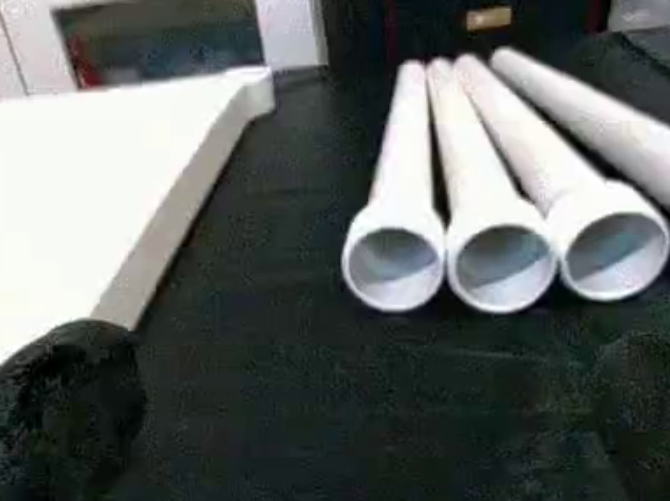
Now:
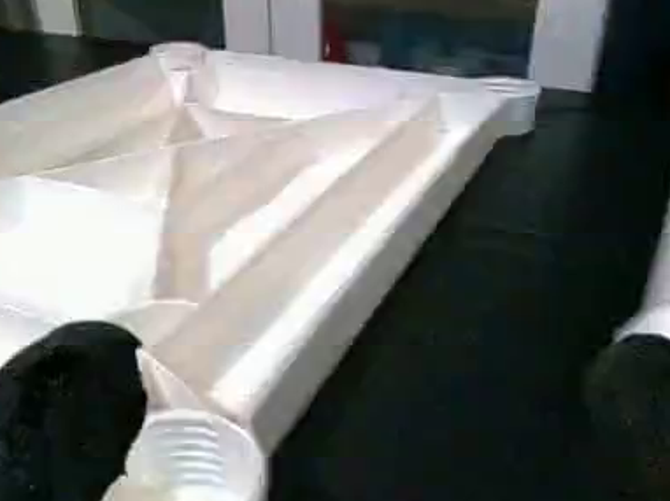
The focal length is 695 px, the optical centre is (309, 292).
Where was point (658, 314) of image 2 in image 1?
[373, 212]
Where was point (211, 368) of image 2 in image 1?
hidden
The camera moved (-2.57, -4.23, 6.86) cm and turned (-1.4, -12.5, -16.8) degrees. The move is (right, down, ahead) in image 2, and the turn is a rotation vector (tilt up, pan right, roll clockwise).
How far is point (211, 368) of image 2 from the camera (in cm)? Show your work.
Same point in image 1: hidden, so can't triangulate
Estimated depth ~ 29.1 cm
